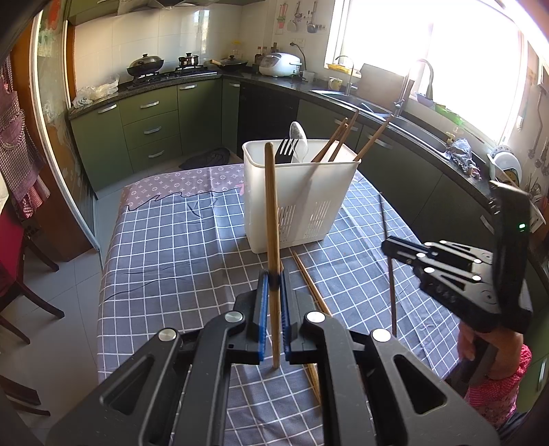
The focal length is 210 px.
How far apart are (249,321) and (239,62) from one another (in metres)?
2.098

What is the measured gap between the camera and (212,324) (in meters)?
0.073

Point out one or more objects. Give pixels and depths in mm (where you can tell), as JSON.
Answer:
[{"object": "white slotted utensil holder", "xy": [299, 196], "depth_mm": 255}, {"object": "wooden chopstick", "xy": [271, 206], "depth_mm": 114}, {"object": "sink counter", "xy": [395, 117]}]

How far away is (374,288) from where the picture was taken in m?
0.297

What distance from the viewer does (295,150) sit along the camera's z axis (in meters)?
0.268

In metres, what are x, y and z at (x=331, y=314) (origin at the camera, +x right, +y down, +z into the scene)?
(0.081, 0.123, 0.264)

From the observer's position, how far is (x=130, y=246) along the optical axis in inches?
11.87

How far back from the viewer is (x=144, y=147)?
1401 mm

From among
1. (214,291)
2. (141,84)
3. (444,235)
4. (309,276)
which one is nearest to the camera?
(214,291)

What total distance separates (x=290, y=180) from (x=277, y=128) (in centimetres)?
116.1

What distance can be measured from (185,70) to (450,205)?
208.3 cm

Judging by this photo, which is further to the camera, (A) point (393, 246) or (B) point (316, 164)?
(B) point (316, 164)

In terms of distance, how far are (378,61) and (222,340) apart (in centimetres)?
170.7

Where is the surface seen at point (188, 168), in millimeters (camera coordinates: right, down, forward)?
(-741, -492, 1708)

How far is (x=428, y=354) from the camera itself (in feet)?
0.694

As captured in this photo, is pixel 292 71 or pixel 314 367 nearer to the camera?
pixel 314 367

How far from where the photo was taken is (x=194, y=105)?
1.445 metres

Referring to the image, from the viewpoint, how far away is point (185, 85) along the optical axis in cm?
127.6
